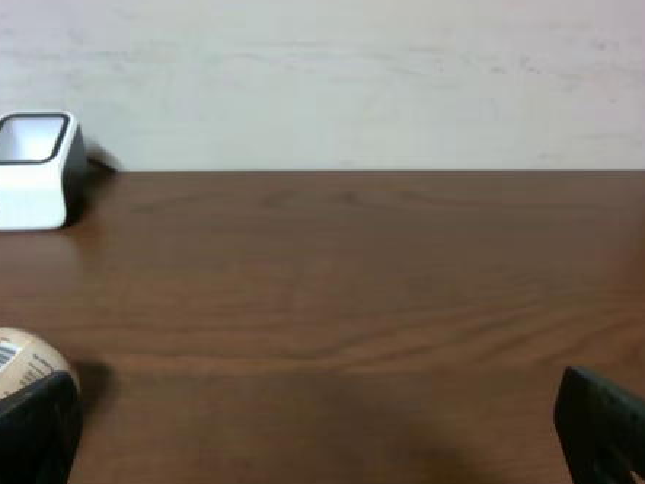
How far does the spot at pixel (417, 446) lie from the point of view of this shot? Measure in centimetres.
Roughly 27.0 centimetres
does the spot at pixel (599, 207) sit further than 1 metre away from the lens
No
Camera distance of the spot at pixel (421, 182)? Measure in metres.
Roughly 0.582 metres
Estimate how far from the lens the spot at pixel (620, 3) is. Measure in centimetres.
Roughly 52.5 centimetres
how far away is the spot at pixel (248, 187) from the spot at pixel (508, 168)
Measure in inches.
Roughly 13.3 inches
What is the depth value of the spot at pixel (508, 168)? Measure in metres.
Roughly 0.617 metres
